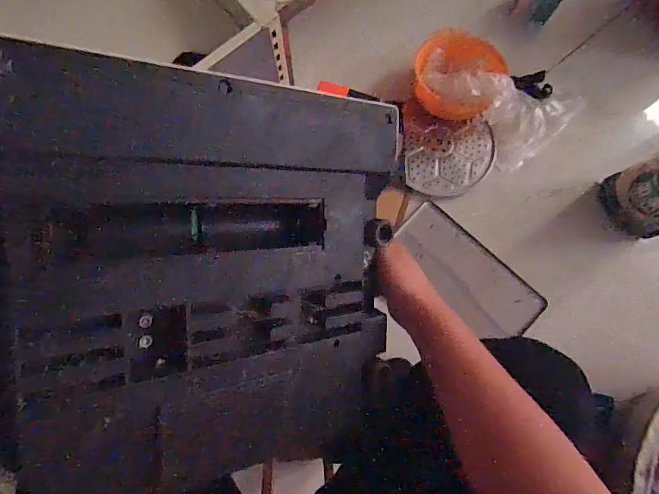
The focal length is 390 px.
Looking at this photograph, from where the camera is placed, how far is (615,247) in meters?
0.86

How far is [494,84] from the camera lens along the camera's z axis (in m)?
0.78

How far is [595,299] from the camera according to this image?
0.91 meters

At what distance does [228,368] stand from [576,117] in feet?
2.93

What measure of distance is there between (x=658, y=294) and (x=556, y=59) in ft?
1.80

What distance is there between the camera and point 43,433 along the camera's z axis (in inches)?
8.89

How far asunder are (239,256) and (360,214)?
11.6cm

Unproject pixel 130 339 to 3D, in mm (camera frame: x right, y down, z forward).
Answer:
(-143, 66, 270)

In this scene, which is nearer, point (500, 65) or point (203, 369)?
point (203, 369)

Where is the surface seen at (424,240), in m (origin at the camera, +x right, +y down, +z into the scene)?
(0.200, -0.015, 0.844)

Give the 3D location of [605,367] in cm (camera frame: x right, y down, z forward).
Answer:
(59.0, 26.1, 87.2)

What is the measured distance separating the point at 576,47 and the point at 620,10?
0.10 metres

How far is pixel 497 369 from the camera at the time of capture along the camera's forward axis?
358 millimetres

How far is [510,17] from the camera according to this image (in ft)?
3.13

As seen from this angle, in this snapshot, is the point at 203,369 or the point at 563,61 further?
the point at 563,61

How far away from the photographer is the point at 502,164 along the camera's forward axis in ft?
2.90

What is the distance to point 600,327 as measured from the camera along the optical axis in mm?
908

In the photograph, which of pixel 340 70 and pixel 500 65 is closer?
pixel 500 65

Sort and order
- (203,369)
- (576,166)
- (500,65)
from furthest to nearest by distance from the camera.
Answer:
1. (576,166)
2. (500,65)
3. (203,369)

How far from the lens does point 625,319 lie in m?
0.85

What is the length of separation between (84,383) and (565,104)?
3.269 ft

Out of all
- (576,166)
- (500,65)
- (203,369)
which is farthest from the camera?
(576,166)

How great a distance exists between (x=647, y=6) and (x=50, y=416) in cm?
119.4
